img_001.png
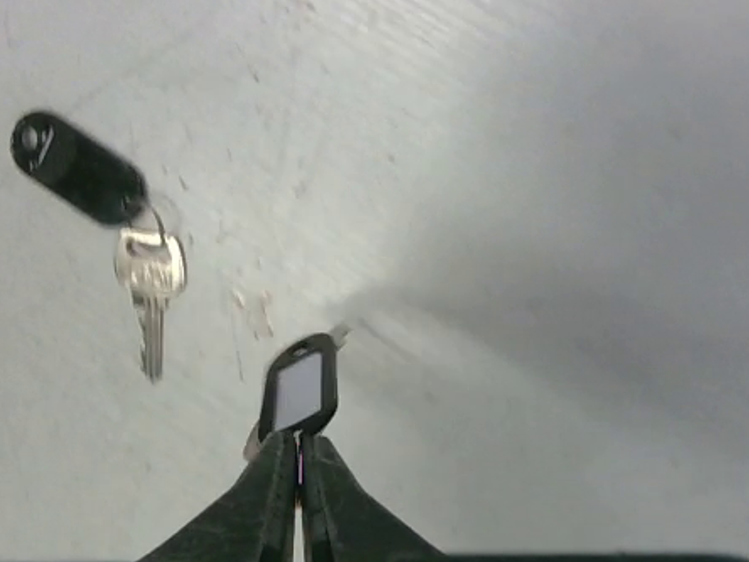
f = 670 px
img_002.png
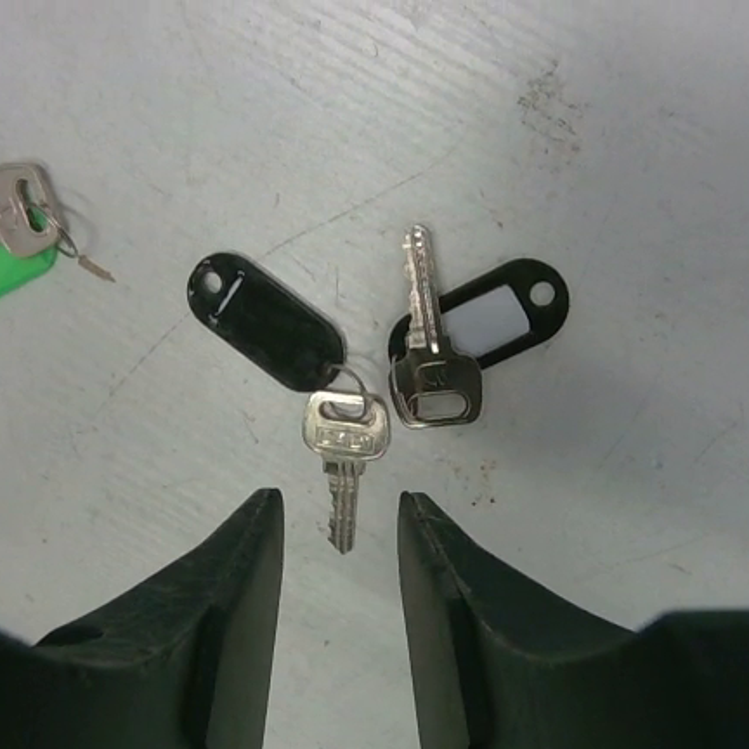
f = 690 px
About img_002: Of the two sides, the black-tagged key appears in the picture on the left.
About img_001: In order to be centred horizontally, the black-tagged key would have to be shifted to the right.
